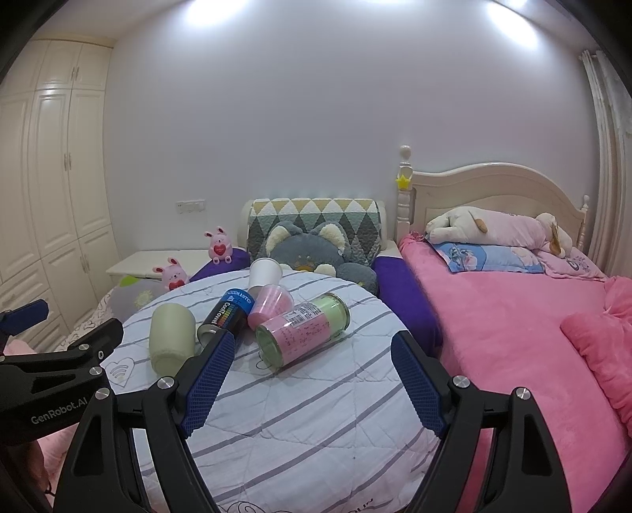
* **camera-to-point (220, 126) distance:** 115.3 centimetres.
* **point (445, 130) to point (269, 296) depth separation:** 61.6 centimetres.
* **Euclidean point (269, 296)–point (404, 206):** 105.9 centimetres.
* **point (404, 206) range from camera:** 120.3 centimetres.
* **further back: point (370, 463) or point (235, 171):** Point (235, 171).
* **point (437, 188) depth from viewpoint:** 112.4 centimetres.
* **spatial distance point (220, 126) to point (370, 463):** 152.1 centimetres.
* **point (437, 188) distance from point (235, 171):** 112.3 centimetres.
